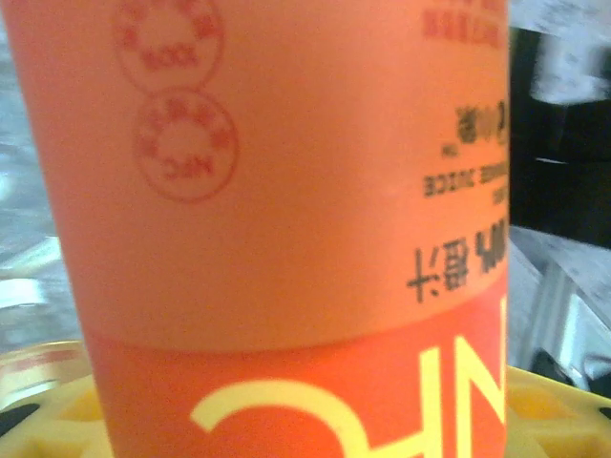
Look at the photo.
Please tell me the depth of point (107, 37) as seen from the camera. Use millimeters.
about 40 millimeters
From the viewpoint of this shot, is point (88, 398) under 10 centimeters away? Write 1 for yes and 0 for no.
1
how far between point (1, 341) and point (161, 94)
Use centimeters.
about 28 centimeters
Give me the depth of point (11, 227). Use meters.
about 0.27 meters
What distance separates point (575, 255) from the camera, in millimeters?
about 625 millimeters
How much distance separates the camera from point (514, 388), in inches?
about 3 inches
